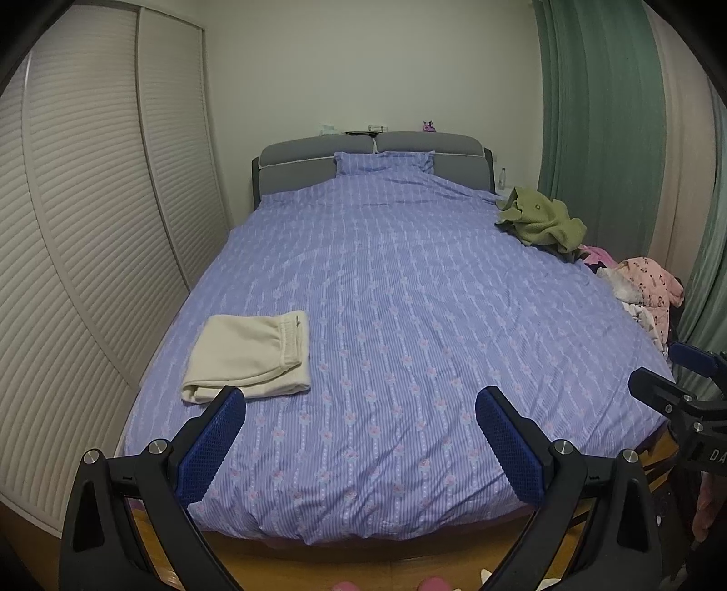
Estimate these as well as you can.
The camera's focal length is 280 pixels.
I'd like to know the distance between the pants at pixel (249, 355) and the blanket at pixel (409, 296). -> The distance is about 47.9 cm.
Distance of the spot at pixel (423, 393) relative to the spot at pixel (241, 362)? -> 42.4 cm or so.
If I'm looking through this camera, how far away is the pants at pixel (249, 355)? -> About 62.4 cm.
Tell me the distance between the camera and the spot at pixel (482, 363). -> Roughly 61.9 cm.
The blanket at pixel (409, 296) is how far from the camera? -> 81.9 cm.
